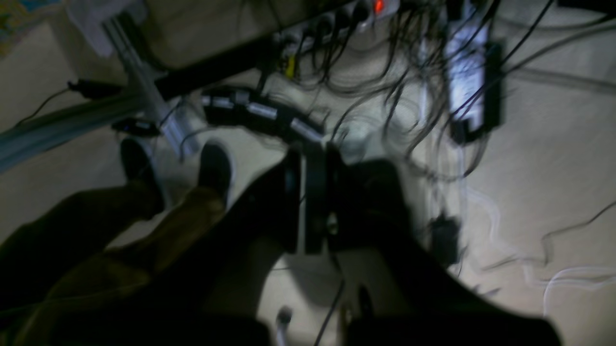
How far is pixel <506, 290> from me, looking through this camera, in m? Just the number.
0.371

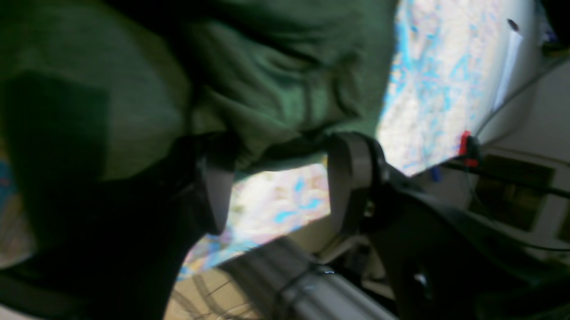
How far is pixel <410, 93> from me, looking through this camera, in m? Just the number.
0.343

